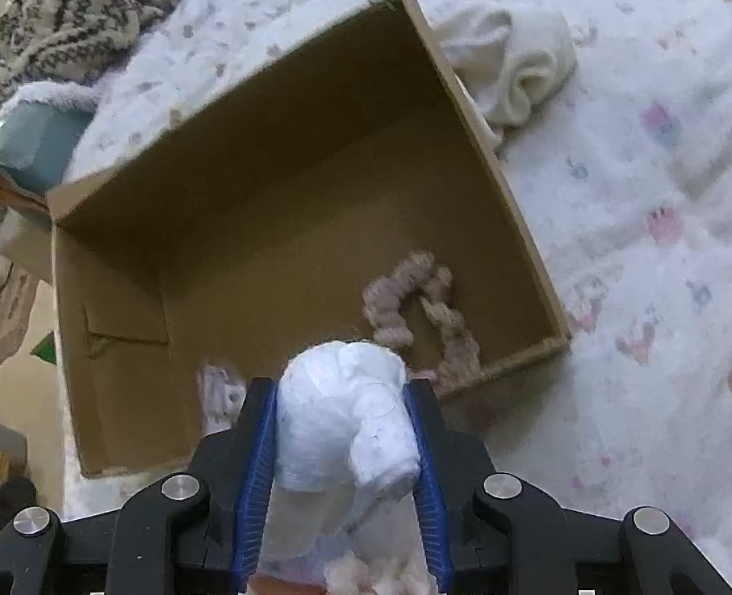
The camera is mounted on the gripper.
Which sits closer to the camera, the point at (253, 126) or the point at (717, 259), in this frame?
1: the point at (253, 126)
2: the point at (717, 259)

2

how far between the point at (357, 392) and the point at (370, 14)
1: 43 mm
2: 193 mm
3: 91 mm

2

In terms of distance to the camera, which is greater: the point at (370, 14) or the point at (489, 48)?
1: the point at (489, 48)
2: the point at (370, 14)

1

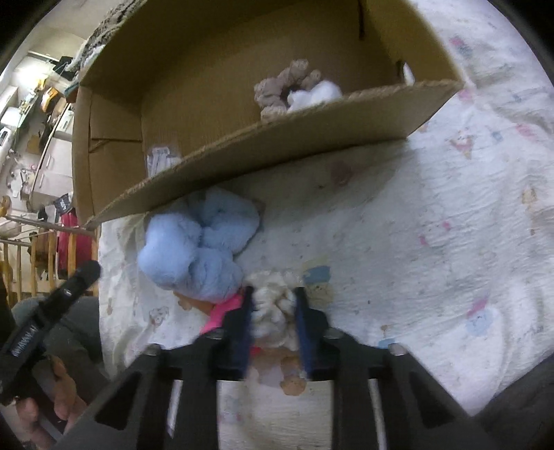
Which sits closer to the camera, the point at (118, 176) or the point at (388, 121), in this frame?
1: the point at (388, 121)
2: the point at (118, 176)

1

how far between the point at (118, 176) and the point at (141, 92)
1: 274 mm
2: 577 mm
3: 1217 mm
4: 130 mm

4

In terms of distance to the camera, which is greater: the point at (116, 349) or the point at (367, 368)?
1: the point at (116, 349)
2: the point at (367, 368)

1

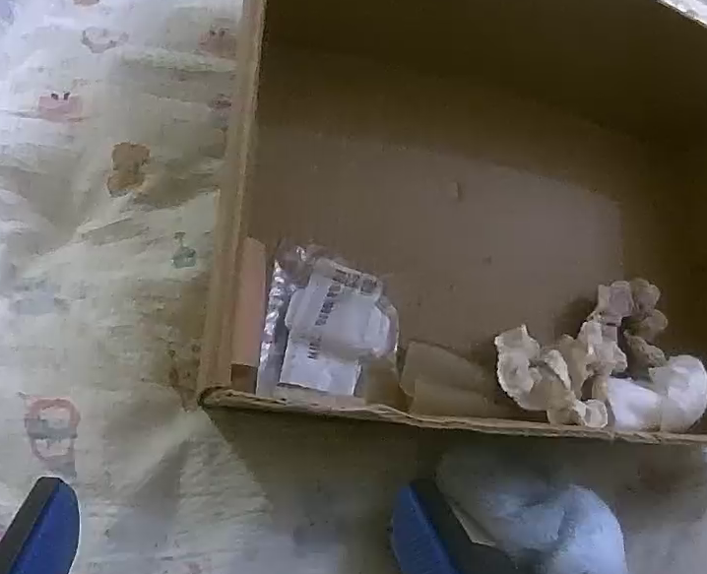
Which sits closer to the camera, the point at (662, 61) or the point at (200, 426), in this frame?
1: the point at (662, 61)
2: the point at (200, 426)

2

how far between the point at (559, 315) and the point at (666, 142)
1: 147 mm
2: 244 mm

1

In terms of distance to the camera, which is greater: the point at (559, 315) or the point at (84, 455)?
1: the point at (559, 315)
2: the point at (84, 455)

1

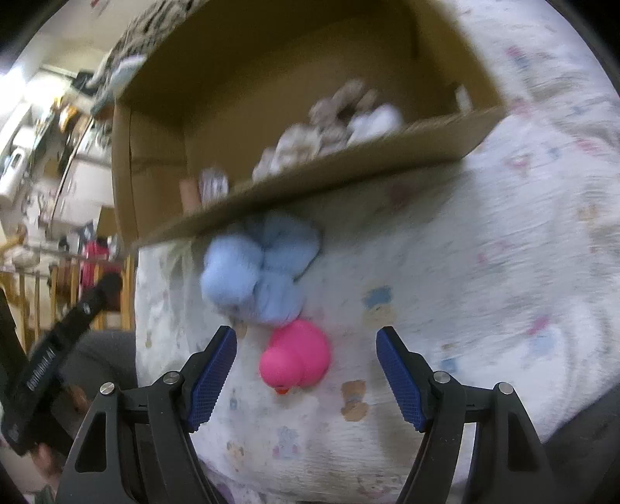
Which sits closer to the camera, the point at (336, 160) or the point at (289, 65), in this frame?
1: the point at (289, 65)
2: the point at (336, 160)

2

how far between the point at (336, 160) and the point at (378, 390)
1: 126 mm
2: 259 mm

1

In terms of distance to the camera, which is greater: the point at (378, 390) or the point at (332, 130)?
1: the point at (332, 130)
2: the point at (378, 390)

1

